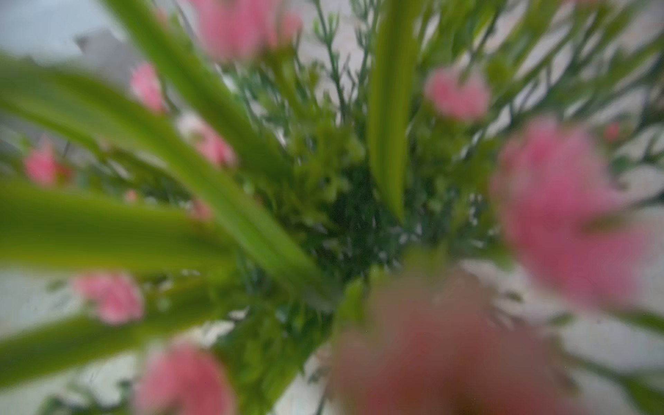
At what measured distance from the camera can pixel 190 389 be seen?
0.194 feet

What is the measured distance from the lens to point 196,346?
0.048 m

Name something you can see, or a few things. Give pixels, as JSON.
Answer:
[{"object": "loose pink plant", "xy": [323, 215]}]
